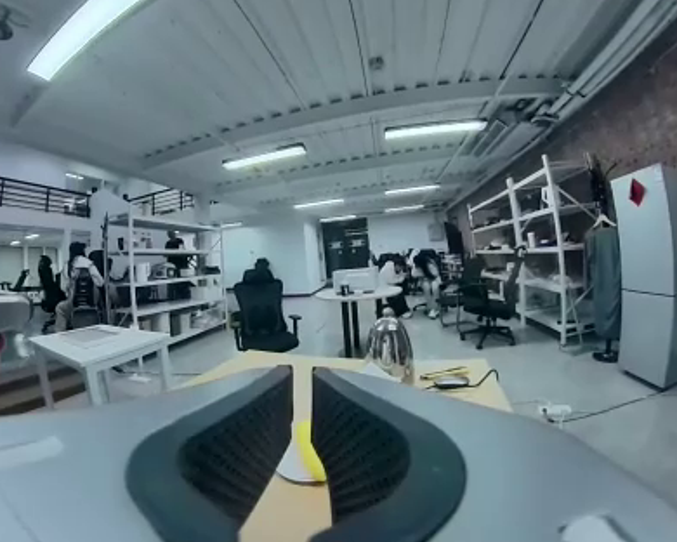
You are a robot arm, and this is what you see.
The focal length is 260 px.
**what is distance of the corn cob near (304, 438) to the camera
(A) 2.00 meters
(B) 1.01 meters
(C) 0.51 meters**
(C) 0.51 meters

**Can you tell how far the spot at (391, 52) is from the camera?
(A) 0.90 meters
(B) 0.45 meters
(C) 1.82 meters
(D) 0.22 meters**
(C) 1.82 meters

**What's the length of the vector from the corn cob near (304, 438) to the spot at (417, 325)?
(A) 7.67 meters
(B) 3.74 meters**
(B) 3.74 meters

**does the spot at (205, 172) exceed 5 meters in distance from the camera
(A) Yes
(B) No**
(B) No

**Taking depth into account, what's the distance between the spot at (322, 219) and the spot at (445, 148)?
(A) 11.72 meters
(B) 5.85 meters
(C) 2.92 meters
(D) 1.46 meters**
(C) 2.92 meters

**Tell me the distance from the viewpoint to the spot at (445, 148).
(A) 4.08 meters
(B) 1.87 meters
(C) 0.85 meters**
(A) 4.08 meters

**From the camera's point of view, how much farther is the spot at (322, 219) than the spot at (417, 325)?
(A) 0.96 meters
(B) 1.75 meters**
(B) 1.75 meters

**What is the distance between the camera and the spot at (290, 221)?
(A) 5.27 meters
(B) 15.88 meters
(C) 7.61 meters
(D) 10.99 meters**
(A) 5.27 meters

